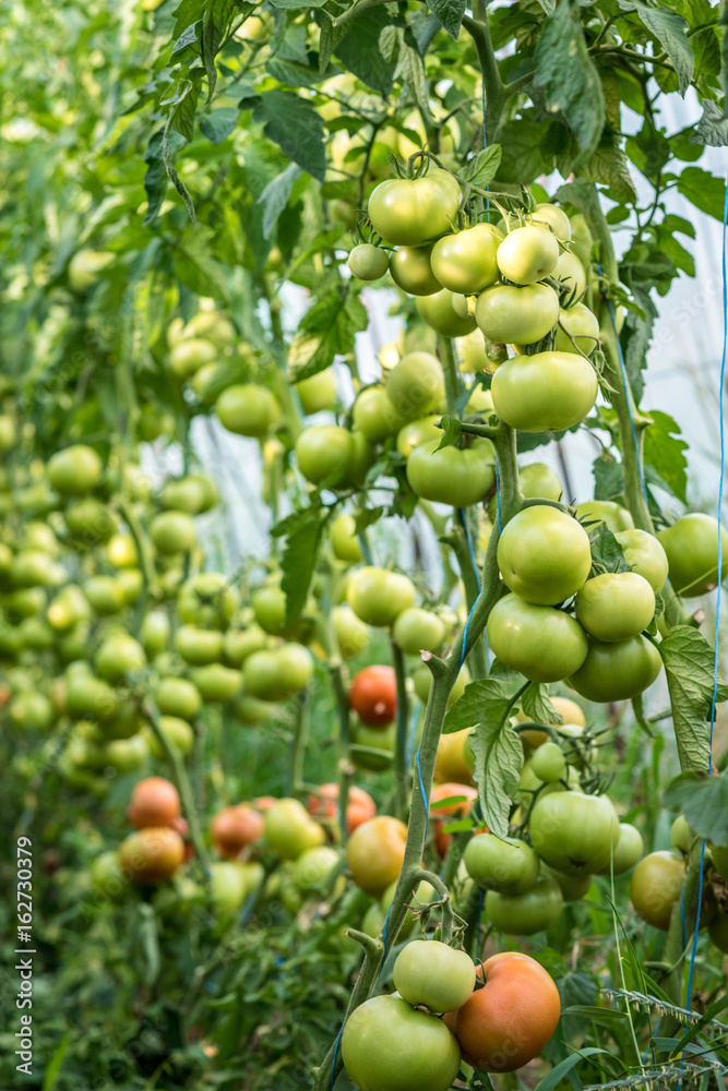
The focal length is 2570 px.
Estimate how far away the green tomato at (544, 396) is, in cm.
158.4
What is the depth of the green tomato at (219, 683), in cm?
293.5
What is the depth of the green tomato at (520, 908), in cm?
176.2
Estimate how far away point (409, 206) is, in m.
1.619
